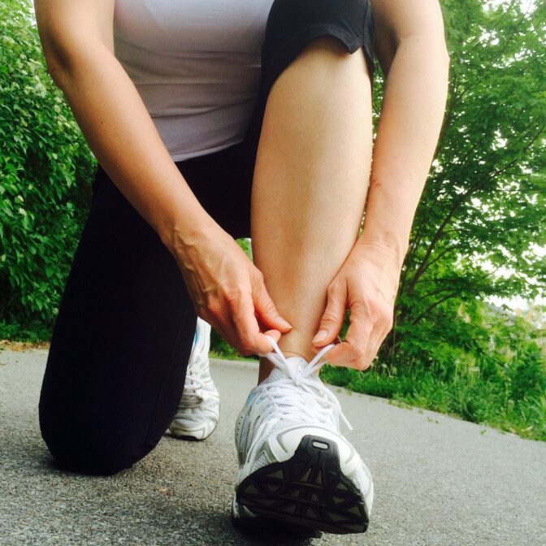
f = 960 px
[request] width of the white running shoe at 298,455?
[reply] Around 8.8 centimeters
[request] So which is further, the white running shoe at 298,455 or the black leggings at 143,275?
[reply] The black leggings
[request] how wide would u say the black rubber outsole at 305,491 is
[reply] Around 9.5 centimeters
[request] Could you estimate how far the black rubber outsole at 305,491 is from the camera?
[reply] Around 72.3 centimeters
